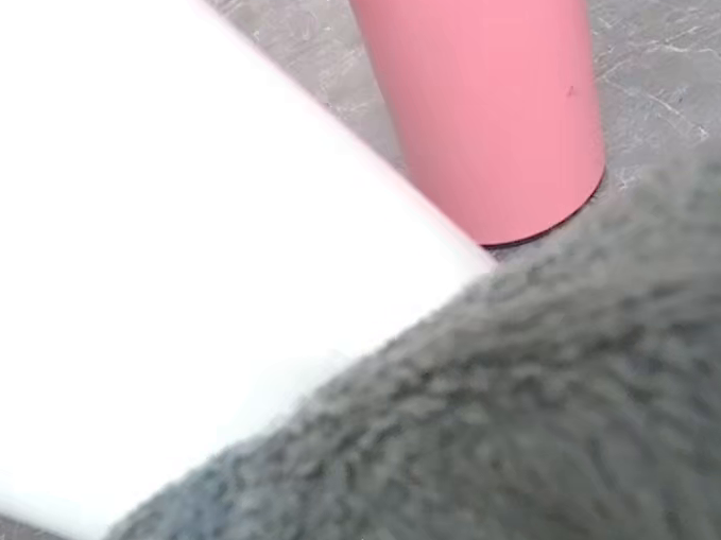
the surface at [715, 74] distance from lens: 285 mm
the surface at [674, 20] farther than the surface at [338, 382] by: 244 mm
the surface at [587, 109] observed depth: 242 mm
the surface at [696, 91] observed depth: 283 mm
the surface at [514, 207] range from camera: 247 mm
